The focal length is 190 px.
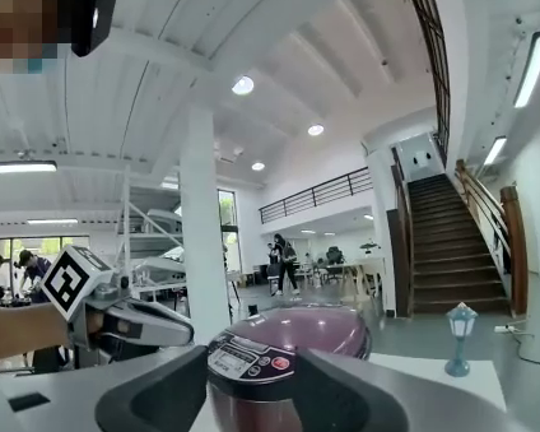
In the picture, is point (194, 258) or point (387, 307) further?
point (387, 307)

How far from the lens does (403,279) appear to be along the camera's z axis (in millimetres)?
2020

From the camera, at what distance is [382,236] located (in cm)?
223.8

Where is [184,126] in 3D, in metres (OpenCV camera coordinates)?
(-0.795, -0.881, 1.715)

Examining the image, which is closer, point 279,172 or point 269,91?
point 269,91

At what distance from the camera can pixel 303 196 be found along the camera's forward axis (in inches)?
313.35

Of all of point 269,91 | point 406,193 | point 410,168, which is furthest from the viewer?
point 410,168

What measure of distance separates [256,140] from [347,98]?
378.8cm

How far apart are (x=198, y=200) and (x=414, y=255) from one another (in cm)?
325.5

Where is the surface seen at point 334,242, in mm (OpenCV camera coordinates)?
(2739, 1075, 7993)

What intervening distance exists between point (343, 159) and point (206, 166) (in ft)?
21.634

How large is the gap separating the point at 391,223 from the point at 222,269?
2035 mm

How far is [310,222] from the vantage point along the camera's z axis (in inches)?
306.06

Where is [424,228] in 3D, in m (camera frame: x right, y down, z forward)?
(2.921, 0.123, 3.182)

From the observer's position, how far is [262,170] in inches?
356.01

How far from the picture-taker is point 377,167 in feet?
7.964

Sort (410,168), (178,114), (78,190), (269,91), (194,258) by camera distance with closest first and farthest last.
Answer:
(194,258)
(178,114)
(78,190)
(269,91)
(410,168)

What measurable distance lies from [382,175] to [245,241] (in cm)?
628.7

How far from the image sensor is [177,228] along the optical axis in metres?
1.619

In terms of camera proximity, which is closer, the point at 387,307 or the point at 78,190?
the point at 387,307

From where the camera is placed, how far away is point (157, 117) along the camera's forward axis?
2.037 meters

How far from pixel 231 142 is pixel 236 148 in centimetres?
32.0

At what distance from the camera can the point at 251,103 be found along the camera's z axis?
6220mm
